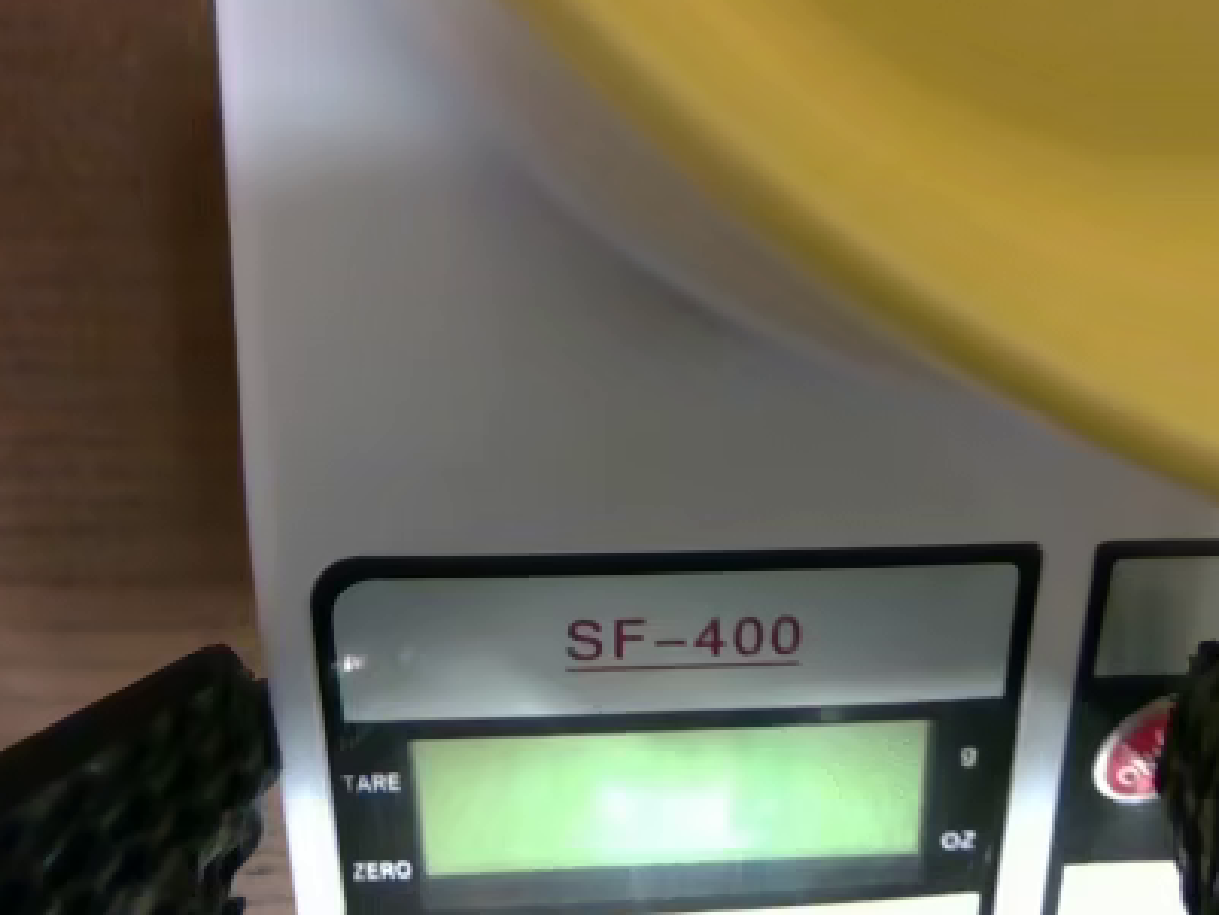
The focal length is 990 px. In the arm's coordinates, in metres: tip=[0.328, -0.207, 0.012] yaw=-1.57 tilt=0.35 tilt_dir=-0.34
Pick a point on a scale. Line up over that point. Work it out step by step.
Scale: at (734, 618)
Where the gripper would land: (720, 721)
Gap right in the picture ≈ 0.001 m
Gap up in the picture ≈ 0.010 m
Picture right, in the arm's axes = (cos(yaw), sin(yaw)) = (cos(-1.57), sin(-1.57)) = (0.001, -1.000)
Picture up, in the arm's axes = (-sin(yaw), cos(yaw)) = (1.000, 0.001)
Move = gap right × picture right + gap up × picture up = 0.001 × (0.001, -1.000) + 0.010 × (1.000, 0.001) = (0.010, -0.001) m
Goal = tip + move = (0.328, -0.207) + (0.010, -0.001) = (0.338, -0.208) m
Length of the move = √(0.010² + (-0.001)²) = 0.010 m
Lined up already (within 0.02 m)? 0.010 < 0.02, so yes
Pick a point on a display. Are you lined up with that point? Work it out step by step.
Display: at (700, 794)
Where the gripper would land: (720, 721)
Gap right in the picture ≈ -0.002 m
Gap up in the picture ≈ -0.009 m
Picture right, in the arm's axes = (cos(yaw), sin(yaw)) = (cos(-1.57), sin(-1.57)) = (0.001, -1.000)
Picture up, in the arm's axes = (-sin(yaw), cos(yaw)) = (1.000, 0.001)
Move = gap right × picture right + gap up × picture up = -0.002 × (0.001, -1.000) + (-0.009) × (1.000, 0.001) = (-0.009, 0.002) m
Goal = tip + move = (0.328, -0.207) + (-0.009, 0.002) = (0.319, -0.205) m
Length of the move = √((-0.009)² + 0.002²) = 0.009 m
Lined up (within 0.02 m)? 0.009 < 0.02, so yes
